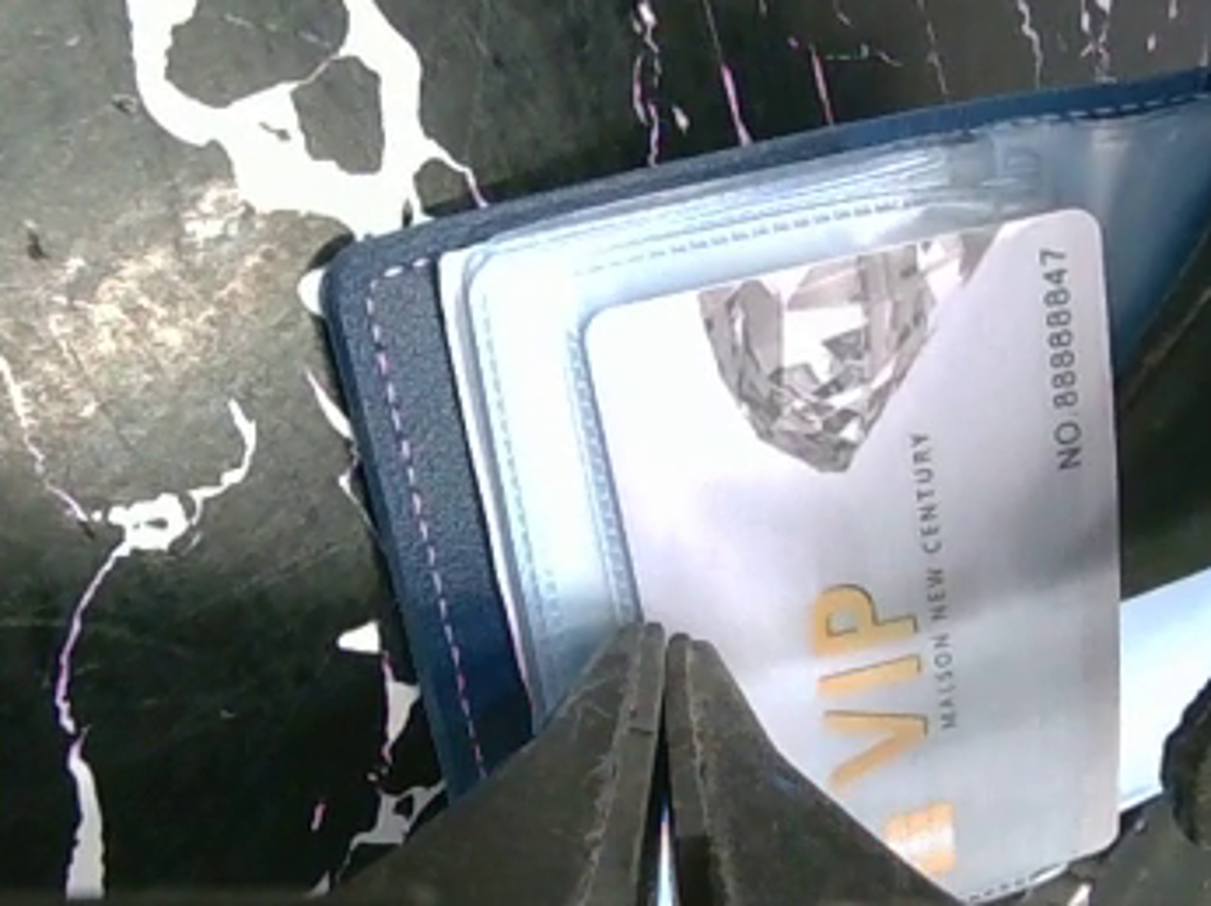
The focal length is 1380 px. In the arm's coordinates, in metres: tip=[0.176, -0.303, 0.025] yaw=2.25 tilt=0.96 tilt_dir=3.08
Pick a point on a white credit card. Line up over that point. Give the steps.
White credit card: at (862, 442)
Going straight down, the gripper lands at: (584, 637)
Offset right in the picture ~ 0.016 m
Offset up in the picture ~ 0.024 m
Picture right, in the arm's axes = (cos(yaw), sin(yaw)) = (cos(2.25), sin(2.25)) = (-0.628, 0.778)
Picture up, in the arm's axes = (-sin(yaw), cos(yaw)) = (-0.778, -0.628)
Move = offset right * picture right + offset up * picture up = 0.016 * (-0.628, 0.778) + 0.024 * (-0.778, -0.628) = (-0.029, -0.003) m
New position = tip + move = (0.176, -0.303) + (-0.029, -0.003) = (0.147, -0.306) m
Distance to move = sqrt((-0.029)**2 + (-0.003)**2) = 0.029 m
Lined up before the move (within 0.02 m)? 0.029 >= 0.02, so no
